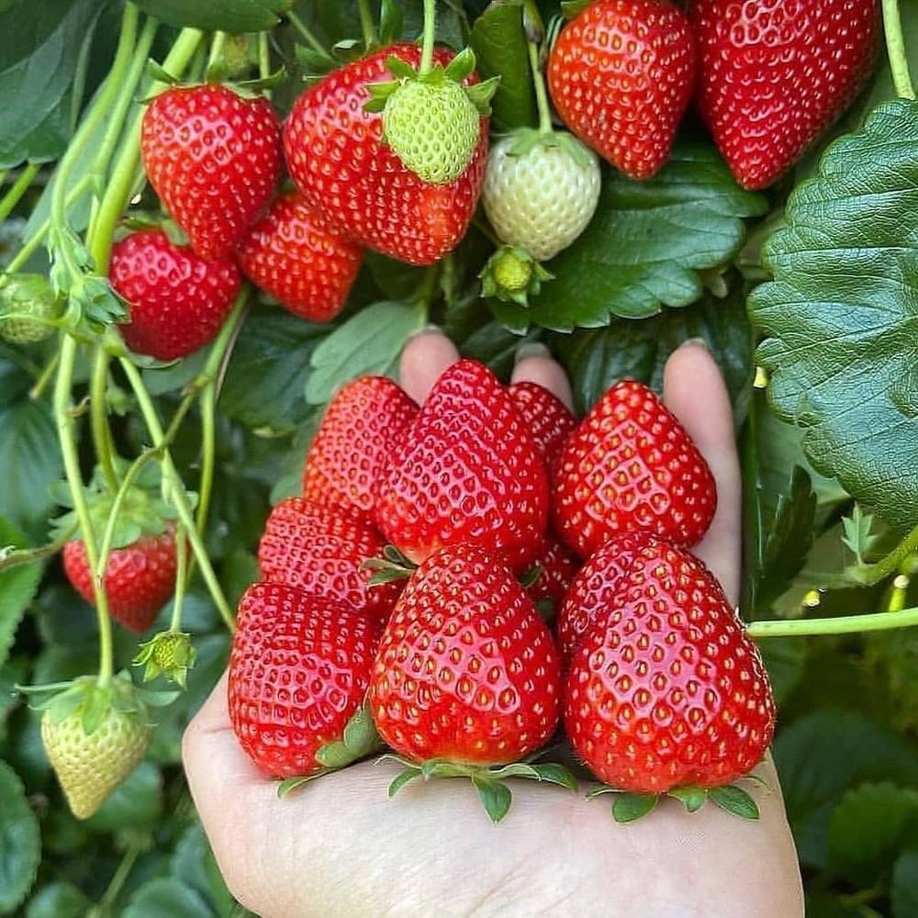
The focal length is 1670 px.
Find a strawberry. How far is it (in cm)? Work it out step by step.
Position in the image: (467, 675)
Endpoints: (451, 545), (495, 821)
Apparent size = sqrt((495 - 451)^2 + (821 - 545)^2) = 279 px
Actual size: about 4.7 cm
Distance from the camera = focal length * actual size / apparent size = 1670 * 4.7 / 279 = 28.1 cm
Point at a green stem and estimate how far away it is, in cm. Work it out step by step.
Position in the image: (82, 498)
Endpoints: (65, 335), (109, 679)
Apparent size = sqrt((109 - 65)^2 + (679 - 335)^2) = 347 px
Actual size: about 6.9 cm
Distance from the camera = focal length * actual size / apparent size = 1670 * 6.9 / 347 = 33.2 cm
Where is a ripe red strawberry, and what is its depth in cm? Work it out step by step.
Position in the image: (667, 682)
Endpoints: (660, 541), (671, 789)
Apparent size = sqrt((671 - 660)^2 + (789 - 541)^2) = 248 px
Actual size: about 4.2 cm
Distance from the camera = focal length * actual size / apparent size = 1670 * 4.2 / 248 = 28.3 cm
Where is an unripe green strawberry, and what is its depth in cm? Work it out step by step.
Position in the image: (93, 741)
Endpoints: (78, 818), (113, 680)
Apparent size = sqrt((113 - 78)^2 + (818 - 680)^2) = 142 px
Actual size: about 2.8 cm
Distance from the camera = focal length * actual size / apparent size = 1670 * 2.8 / 142 = 32.9 cm
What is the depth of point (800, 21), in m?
0.31
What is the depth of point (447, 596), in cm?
28.6
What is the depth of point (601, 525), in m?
0.32
